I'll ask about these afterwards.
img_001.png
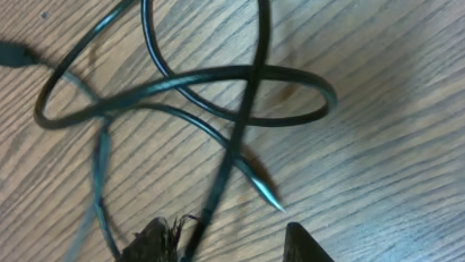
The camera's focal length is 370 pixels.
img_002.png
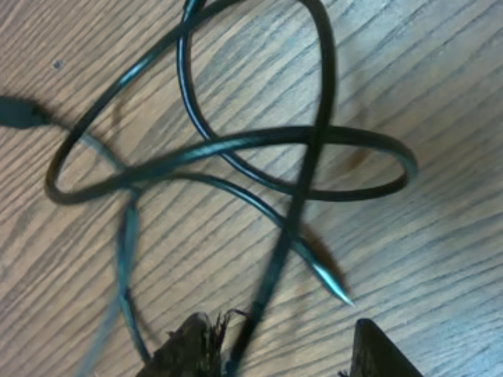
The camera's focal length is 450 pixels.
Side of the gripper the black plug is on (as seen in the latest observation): left
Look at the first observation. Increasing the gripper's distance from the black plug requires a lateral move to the right.
